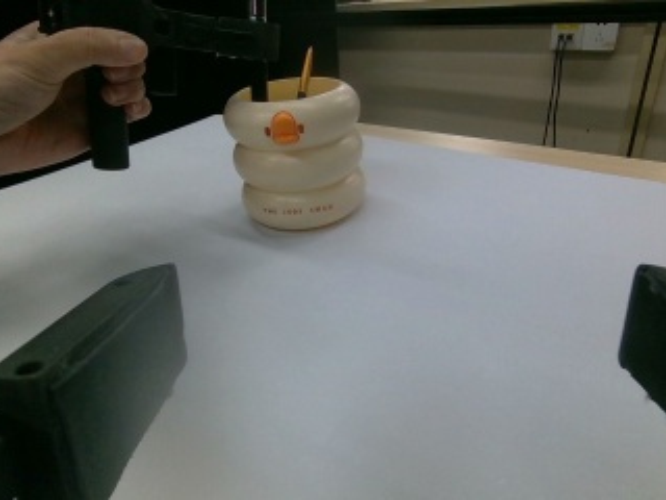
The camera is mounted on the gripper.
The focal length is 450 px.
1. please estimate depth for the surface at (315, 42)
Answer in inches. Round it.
55 inches.
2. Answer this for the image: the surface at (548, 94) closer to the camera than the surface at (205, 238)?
No.
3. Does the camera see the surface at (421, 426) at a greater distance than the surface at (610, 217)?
No.
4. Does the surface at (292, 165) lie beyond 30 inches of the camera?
No.
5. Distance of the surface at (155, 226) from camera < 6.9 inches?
No.
